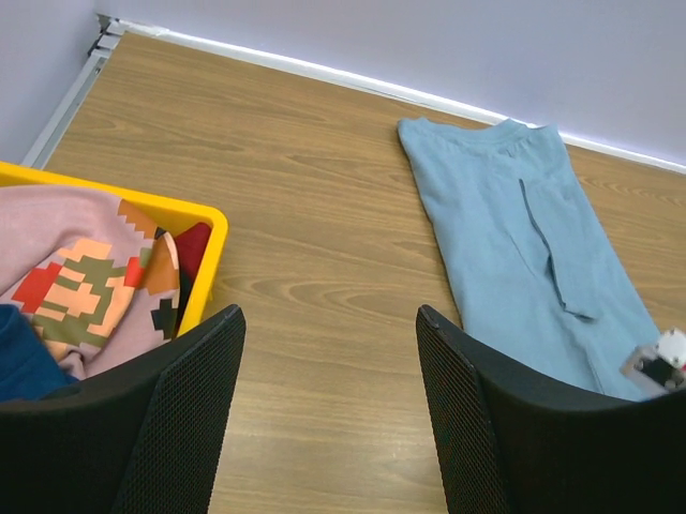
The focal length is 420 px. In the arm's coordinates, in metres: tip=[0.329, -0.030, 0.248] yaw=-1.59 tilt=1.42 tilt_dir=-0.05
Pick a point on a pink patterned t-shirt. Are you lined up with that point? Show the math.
Pink patterned t-shirt: at (97, 278)
Where the gripper would land, going straight down: (273, 427)
Error right in the picture: about -0.129 m
Error up in the picture: about 0.071 m
Picture right, in the arm's axes = (cos(yaw), sin(yaw)) = (cos(-1.59), sin(-1.59)) = (-0.019, -1.000)
Picture up, in the arm's axes = (-sin(yaw), cos(yaw)) = (1.000, -0.019)
Move = error right * picture right + error up * picture up = -0.129 * (-0.019, -1.000) + 0.071 * (1.000, -0.019) = (0.073, 0.128) m
Goal = tip + move = (0.329, -0.030) + (0.073, 0.128) = (0.402, 0.098) m
Length of the move = sqrt(0.073^2 + 0.128^2) = 0.147 m
Lined up (within 0.02 m)? 0.147 >= 0.02, so no
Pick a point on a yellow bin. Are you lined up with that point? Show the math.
Yellow bin: at (215, 242)
Where the gripper would land, going straight down: (273, 427)
Error right in the picture: about -0.063 m
Error up in the picture: about 0.129 m
Picture right, in the arm's axes = (cos(yaw), sin(yaw)) = (cos(-1.59), sin(-1.59)) = (-0.019, -1.000)
Picture up, in the arm's axes = (-sin(yaw), cos(yaw)) = (1.000, -0.019)
Move = error right * picture right + error up * picture up = -0.063 * (-0.019, -1.000) + 0.129 * (1.000, -0.019) = (0.130, 0.061) m
Goal = tip + move = (0.329, -0.030) + (0.130, 0.061) = (0.459, 0.031) m
Length of the move = sqrt(0.130^2 + 0.061^2) = 0.144 m
Lined up (within 0.02 m)? 0.144 >= 0.02, so no
